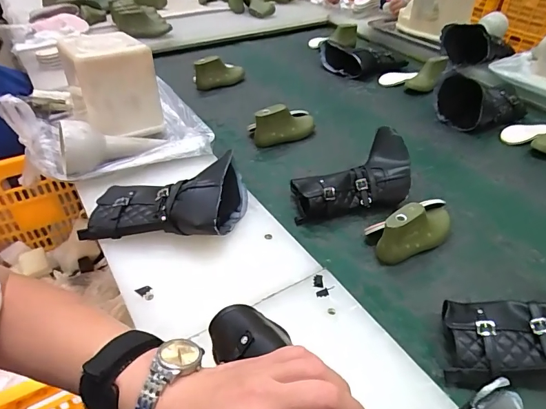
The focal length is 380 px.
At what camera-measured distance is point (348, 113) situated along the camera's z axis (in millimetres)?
1006

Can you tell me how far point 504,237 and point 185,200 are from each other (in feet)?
1.752

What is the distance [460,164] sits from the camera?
820 mm

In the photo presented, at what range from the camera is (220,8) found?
1.430 m

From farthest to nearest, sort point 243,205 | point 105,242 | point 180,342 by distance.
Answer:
point 243,205 > point 105,242 > point 180,342

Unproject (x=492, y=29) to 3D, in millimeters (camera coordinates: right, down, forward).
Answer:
(685, -545, 1194)

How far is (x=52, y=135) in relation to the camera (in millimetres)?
709

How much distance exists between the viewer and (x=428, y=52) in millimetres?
1184

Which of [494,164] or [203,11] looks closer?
[494,164]

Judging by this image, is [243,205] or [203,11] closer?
[243,205]

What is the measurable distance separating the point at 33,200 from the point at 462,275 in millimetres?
952

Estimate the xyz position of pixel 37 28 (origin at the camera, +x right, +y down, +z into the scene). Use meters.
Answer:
(-0.722, -0.540, 1.184)

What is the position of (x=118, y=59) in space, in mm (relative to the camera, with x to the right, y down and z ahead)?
(-251, -237, 629)

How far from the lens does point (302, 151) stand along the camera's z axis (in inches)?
34.10

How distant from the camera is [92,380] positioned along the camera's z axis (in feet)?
0.844

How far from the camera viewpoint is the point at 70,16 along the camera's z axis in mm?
1191

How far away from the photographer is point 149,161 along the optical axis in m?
0.683

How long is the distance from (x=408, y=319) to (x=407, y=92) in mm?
784

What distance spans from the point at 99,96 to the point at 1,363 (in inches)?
18.14

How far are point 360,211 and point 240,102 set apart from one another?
1.688 feet

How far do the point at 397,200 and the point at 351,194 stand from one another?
0.083 m

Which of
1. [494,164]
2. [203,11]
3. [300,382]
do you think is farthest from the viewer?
[203,11]
